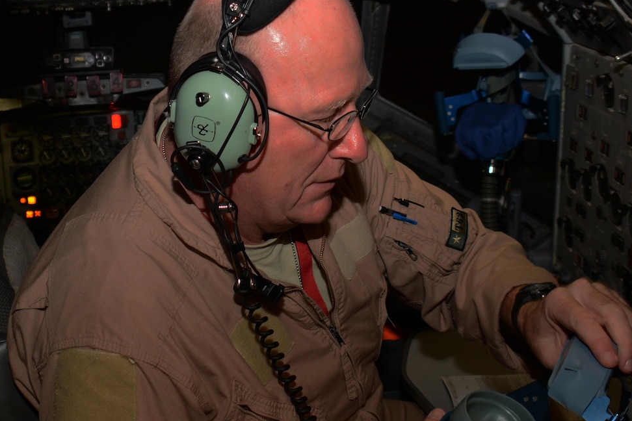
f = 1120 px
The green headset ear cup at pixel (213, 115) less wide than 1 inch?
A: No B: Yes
A
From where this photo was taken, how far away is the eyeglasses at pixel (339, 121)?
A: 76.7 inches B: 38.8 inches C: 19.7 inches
B
